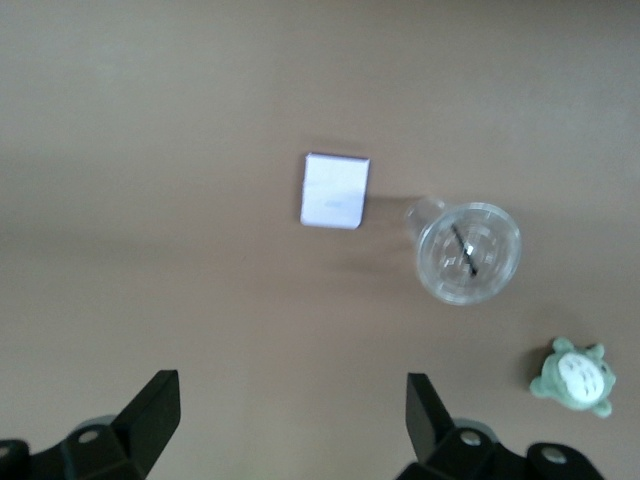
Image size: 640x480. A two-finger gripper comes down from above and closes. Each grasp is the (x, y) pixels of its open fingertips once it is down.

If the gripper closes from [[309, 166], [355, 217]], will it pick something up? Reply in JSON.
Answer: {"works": false, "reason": "too_narrow"}

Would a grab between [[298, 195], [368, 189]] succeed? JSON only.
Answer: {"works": true}

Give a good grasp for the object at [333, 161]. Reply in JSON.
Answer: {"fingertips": [[297, 187], [369, 194]]}

